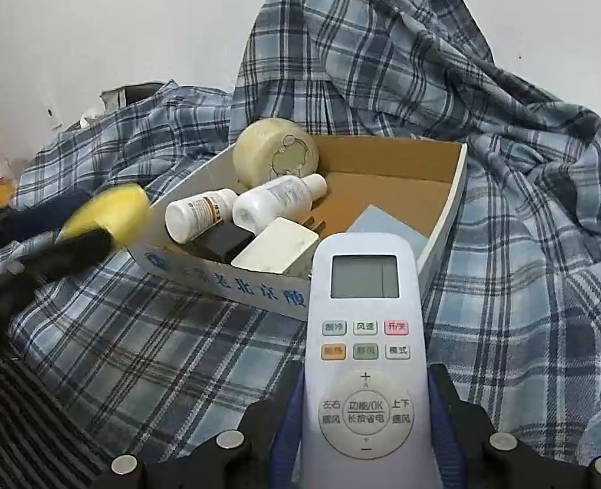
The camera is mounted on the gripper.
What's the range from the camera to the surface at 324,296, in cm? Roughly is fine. 13 centimeters.
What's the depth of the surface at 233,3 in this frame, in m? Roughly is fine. 0.48 meters.
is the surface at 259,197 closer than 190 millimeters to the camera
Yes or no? No.
